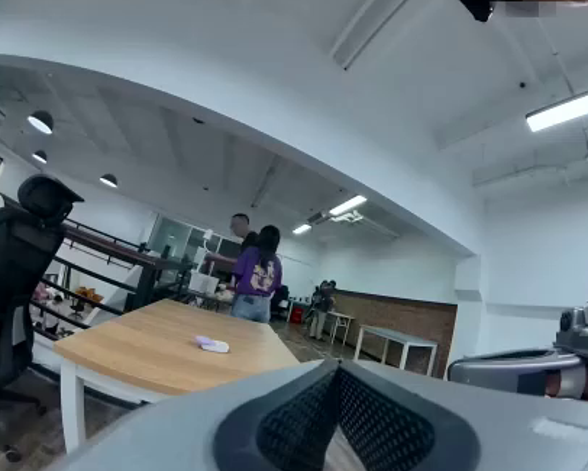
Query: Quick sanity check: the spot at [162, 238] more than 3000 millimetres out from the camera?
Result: Yes
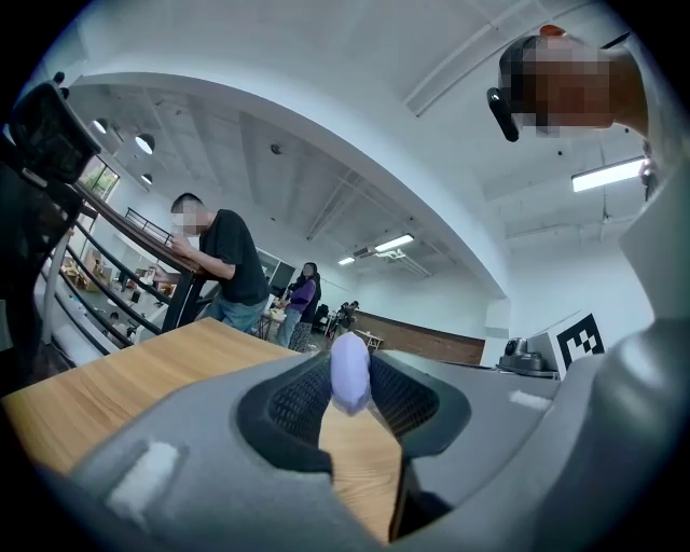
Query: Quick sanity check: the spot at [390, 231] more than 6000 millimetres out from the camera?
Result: No
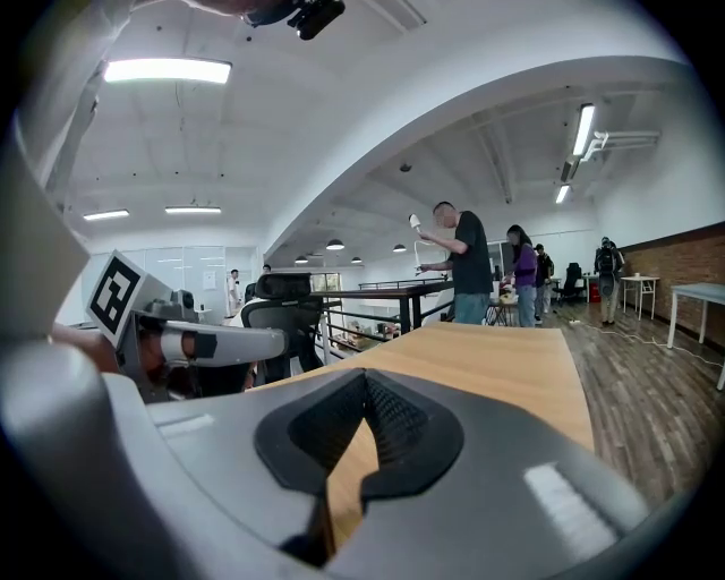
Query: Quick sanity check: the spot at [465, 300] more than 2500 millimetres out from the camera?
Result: No
